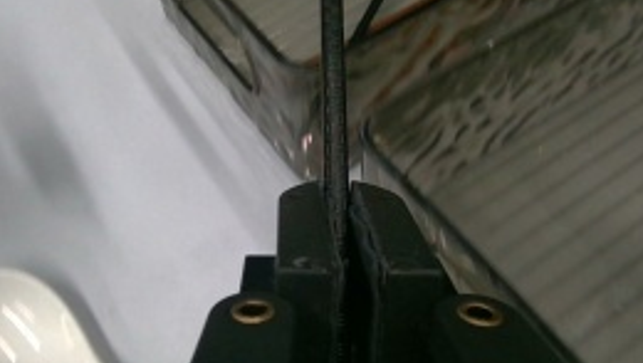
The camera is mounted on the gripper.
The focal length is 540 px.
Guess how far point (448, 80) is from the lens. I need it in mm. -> about 172 millimetres
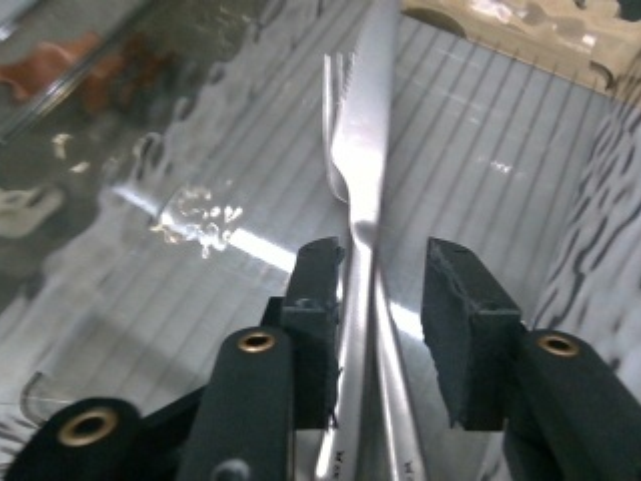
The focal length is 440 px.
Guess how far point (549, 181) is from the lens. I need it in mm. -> about 187 millimetres
